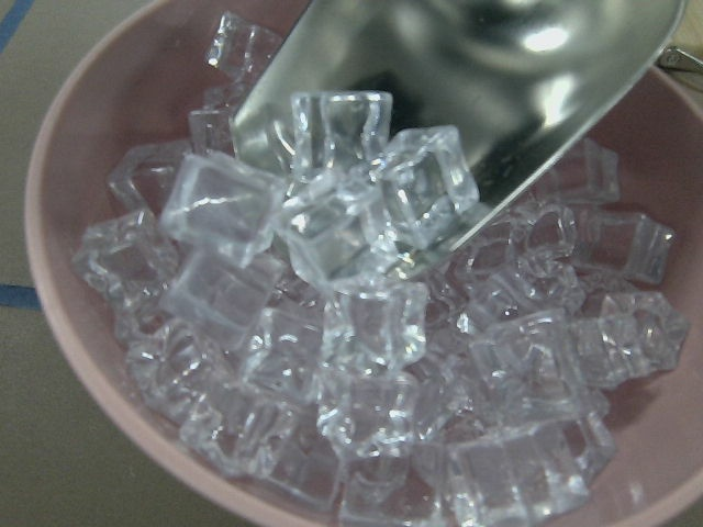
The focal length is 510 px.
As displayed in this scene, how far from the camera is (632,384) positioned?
0.522 ft

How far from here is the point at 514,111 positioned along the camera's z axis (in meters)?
0.12

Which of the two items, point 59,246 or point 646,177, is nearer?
point 59,246

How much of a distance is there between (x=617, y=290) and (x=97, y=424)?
0.641 feet

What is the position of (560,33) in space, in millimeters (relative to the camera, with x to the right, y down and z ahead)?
(57, -63, 139)

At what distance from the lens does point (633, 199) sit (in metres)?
0.19

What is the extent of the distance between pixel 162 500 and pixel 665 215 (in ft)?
0.67

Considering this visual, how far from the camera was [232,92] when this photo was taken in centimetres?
18.6

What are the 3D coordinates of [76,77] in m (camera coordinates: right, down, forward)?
(-0.076, -0.052, 0.140)

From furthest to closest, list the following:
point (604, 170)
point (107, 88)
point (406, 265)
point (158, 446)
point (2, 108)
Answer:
1. point (2, 108)
2. point (604, 170)
3. point (107, 88)
4. point (406, 265)
5. point (158, 446)

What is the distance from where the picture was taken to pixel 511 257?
0.595 feet

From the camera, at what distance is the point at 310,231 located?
114 mm

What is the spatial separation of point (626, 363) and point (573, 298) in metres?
0.03

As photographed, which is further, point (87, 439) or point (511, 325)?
point (87, 439)

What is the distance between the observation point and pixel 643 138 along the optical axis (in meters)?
0.19

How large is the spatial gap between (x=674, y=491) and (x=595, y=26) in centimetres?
12.0

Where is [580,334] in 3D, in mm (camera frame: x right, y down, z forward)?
(74, 22, 165)

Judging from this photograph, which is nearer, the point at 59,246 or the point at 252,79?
the point at 59,246

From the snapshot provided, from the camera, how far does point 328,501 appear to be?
0.390 ft

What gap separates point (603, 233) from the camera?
18.7cm

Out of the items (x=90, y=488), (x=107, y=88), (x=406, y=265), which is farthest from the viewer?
(x=90, y=488)

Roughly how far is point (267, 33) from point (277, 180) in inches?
4.09

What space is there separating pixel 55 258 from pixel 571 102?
127 millimetres
